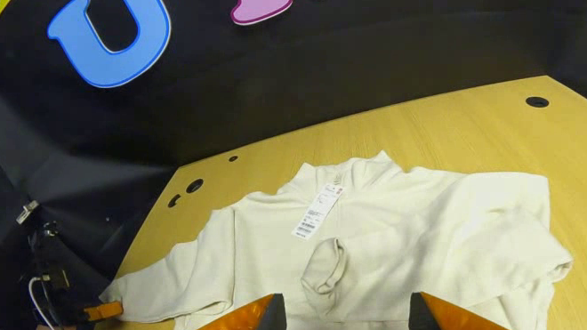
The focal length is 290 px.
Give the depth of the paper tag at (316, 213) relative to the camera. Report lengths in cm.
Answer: I'd estimate 44.9 centimeters.
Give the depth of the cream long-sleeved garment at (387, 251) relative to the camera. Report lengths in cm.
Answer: I'd estimate 32.5 centimeters.
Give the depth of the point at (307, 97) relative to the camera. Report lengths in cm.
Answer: I'd estimate 64.8 centimeters.
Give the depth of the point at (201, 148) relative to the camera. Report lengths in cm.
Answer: I'd estimate 77.5 centimeters.
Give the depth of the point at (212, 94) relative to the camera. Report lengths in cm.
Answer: I'd estimate 62.6 centimeters.
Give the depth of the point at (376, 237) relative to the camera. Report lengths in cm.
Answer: I'd estimate 35.5 centimeters.
